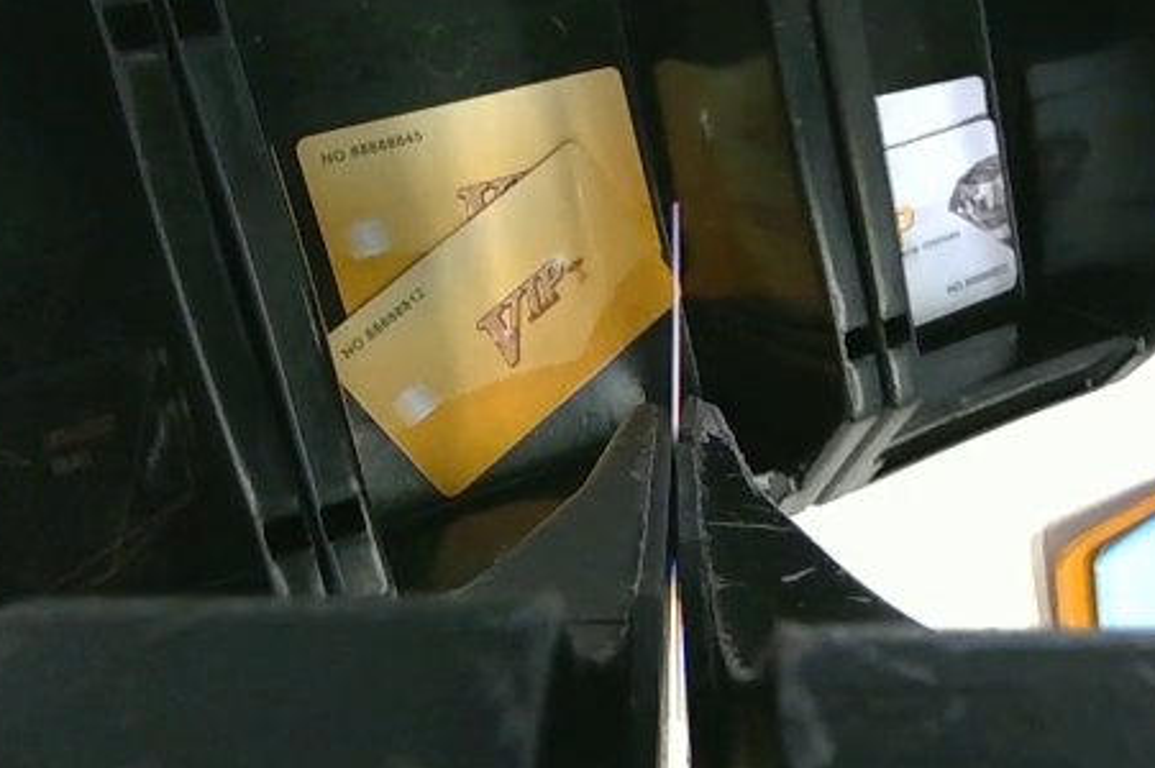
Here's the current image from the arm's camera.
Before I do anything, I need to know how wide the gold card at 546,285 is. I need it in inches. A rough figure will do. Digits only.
2

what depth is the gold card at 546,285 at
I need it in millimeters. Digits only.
265

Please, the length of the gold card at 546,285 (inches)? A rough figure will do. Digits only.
4

